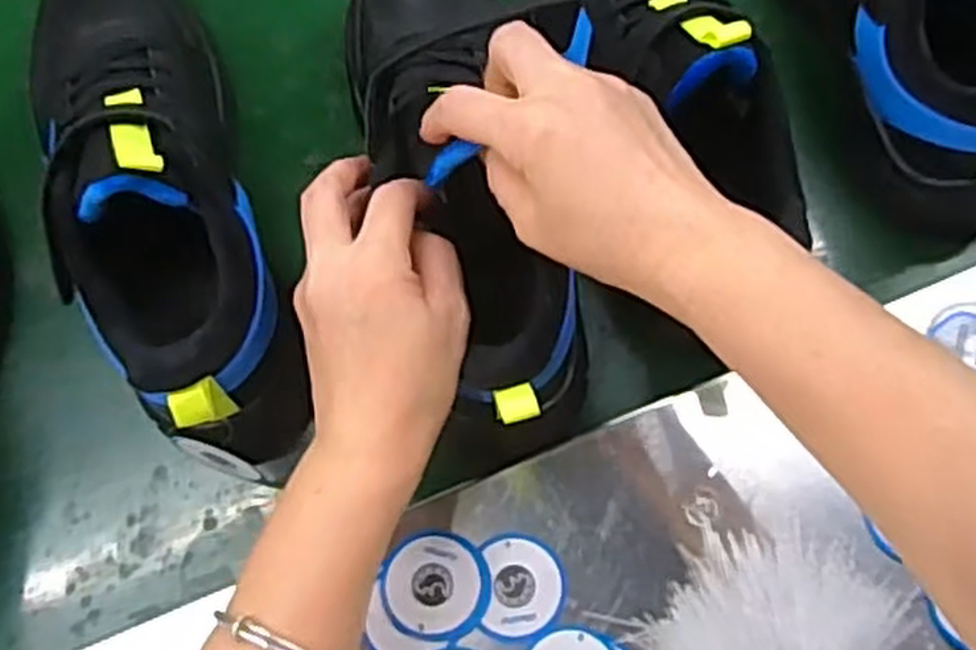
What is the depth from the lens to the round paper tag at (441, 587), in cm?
45.8
